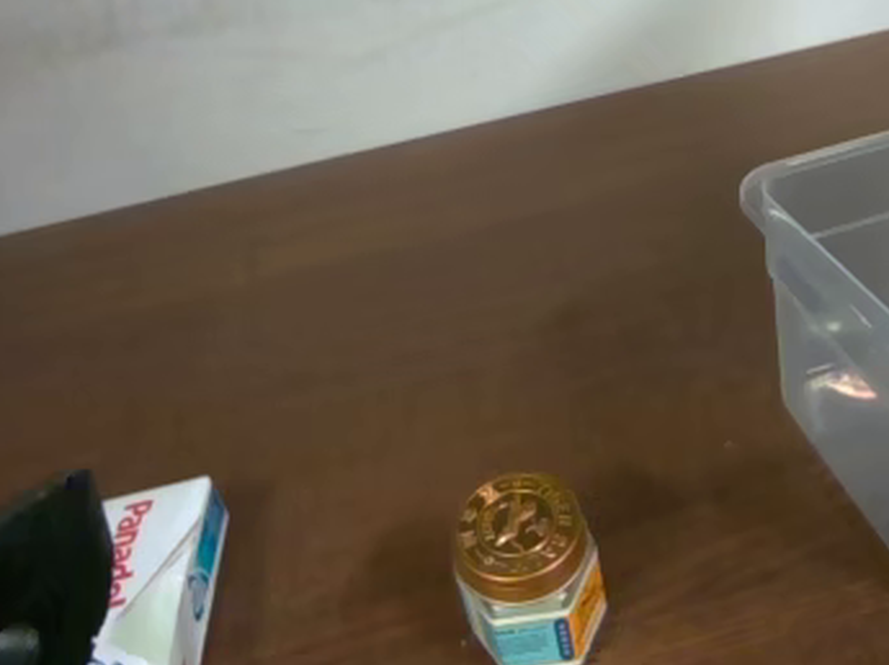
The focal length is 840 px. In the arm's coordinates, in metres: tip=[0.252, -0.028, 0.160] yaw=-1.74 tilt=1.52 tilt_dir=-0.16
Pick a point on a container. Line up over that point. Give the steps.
Container: at (526, 550)
Going straight down, the gripper lands: below the picture
Error right in the picture ≈ -0.017 m
Error up in the picture ≈ 0.093 m
Picture right, in the arm's axes = (cos(yaw), sin(yaw)) = (cos(-1.74), sin(-1.74)) = (-0.168, -0.986)
Picture up, in the arm's axes = (-sin(yaw), cos(yaw)) = (0.986, -0.168)
Move = error right · picture right + error up · picture up = -0.017 · (-0.168, -0.986) + 0.093 · (0.986, -0.168) = (0.095, 0.001) m
Target = tip + move = (0.252, -0.028) + (0.095, 0.001) = (0.347, -0.027) m
Length of the move = √(0.095² + 0.001²) = 0.095 m
Already lined up (within 0.02 m)? 0.095 ≥ 0.02, so no
